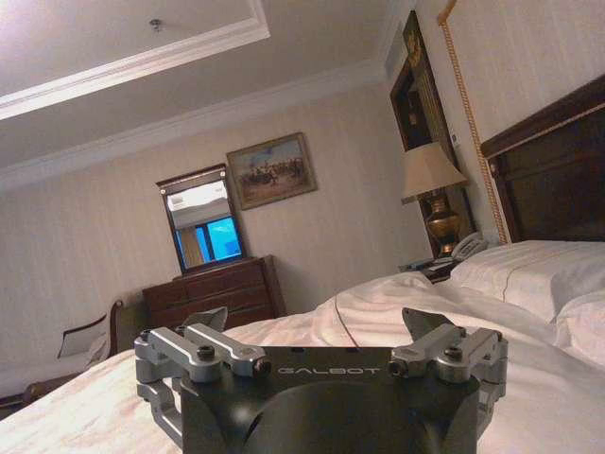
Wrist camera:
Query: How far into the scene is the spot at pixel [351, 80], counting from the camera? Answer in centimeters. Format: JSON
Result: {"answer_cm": 373.3}
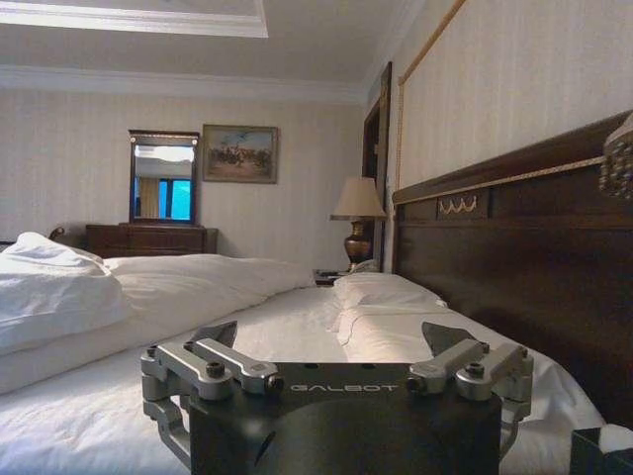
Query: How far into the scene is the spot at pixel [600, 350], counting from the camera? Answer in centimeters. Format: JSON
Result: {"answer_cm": 79.0}
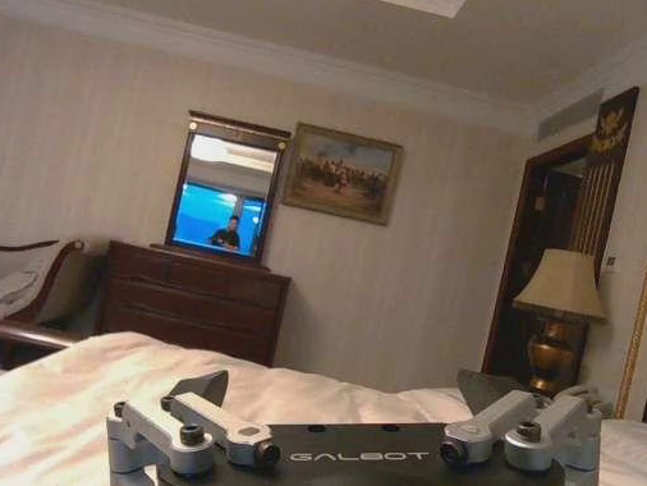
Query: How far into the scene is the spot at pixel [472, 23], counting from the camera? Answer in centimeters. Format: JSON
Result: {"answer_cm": 289.9}
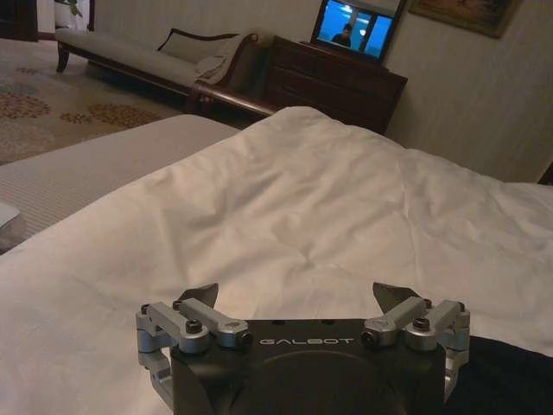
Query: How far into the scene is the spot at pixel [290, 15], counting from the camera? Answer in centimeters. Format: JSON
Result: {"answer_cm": 317.7}
